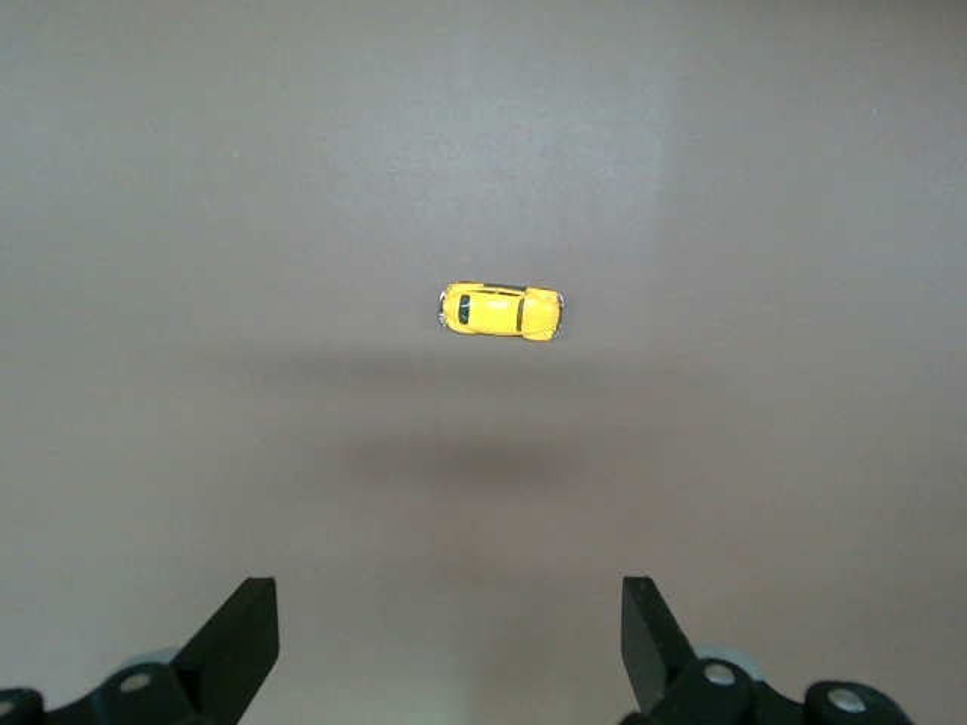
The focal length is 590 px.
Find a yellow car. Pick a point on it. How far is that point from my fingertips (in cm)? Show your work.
Where the fingertips would meet: pixel (451, 590), depth: about 16.4 cm
Yellow car: pixel (475, 308), depth: about 51.7 cm
Ahead = object depth - fingertip depth = 51.7 - 16.4 = 35.3 cm
Right of the fingertips: about -0.1 cm
Down from the fingertips: about -11.5 cm
Total distance = sqrt(ahead^2 + right^2 + down^2) = sqrt(35.3^2 + (-0.1)^2 + (-11.5)^2) = 37.1 cm
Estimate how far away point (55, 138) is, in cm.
51.0
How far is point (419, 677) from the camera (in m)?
0.627
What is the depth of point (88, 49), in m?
0.496
